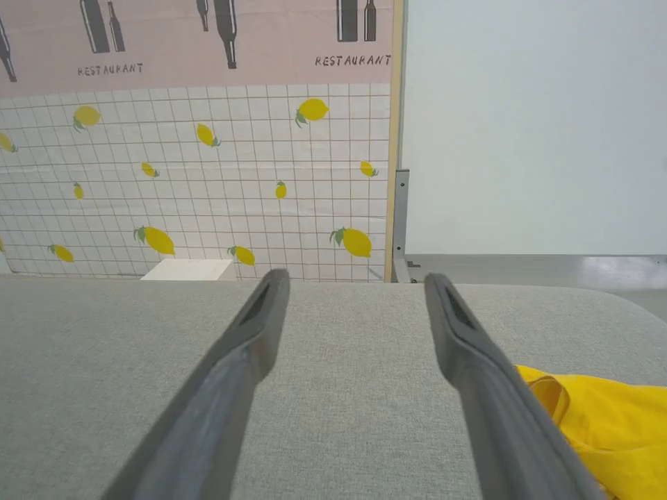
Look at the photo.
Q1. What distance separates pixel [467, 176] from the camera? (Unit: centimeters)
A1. Maybe 104.4 cm.

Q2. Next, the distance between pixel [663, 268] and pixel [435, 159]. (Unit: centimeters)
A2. About 93.7 cm apart.

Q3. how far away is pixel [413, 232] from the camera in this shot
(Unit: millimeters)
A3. I'd say 1138 mm.

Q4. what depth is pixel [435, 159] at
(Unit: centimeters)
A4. About 102.9 cm from the camera.

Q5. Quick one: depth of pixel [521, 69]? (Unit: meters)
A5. Pixel [521, 69] sits about 0.909 m away.

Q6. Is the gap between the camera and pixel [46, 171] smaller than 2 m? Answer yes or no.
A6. yes

